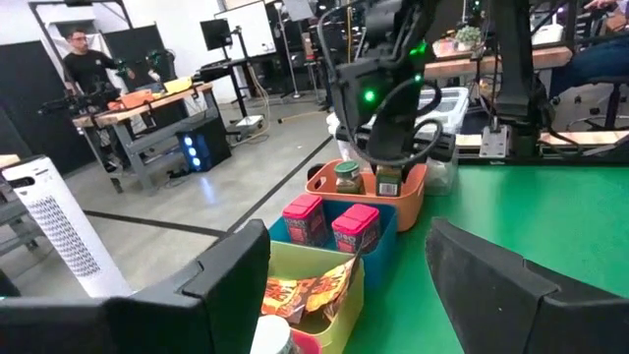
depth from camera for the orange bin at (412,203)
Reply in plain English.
The z-distance from the camera to the orange bin at (412,203) is 1.7 feet.
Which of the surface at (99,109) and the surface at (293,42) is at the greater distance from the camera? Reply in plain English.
Checking the surface at (99,109) against the surface at (293,42), the farther from the camera turns out to be the surface at (293,42).
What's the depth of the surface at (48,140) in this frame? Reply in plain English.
By my estimate, the surface at (48,140) is 12.1 feet from the camera.
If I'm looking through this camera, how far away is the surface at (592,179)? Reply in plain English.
The z-distance from the camera to the surface at (592,179) is 1.8 feet.
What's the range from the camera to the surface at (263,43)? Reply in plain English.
The surface at (263,43) appears at a camera distance of 15.5 feet.
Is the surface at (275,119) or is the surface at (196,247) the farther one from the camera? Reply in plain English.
Of the surface at (275,119) and the surface at (196,247), the more distant from the viewpoint is the surface at (275,119).
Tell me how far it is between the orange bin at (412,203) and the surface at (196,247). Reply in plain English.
The 3D distance between the orange bin at (412,203) and the surface at (196,247) comes to 6.5 feet.
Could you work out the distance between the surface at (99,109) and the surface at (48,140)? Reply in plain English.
A string stretched from the surface at (99,109) to the surface at (48,140) would measure 3.9 feet.
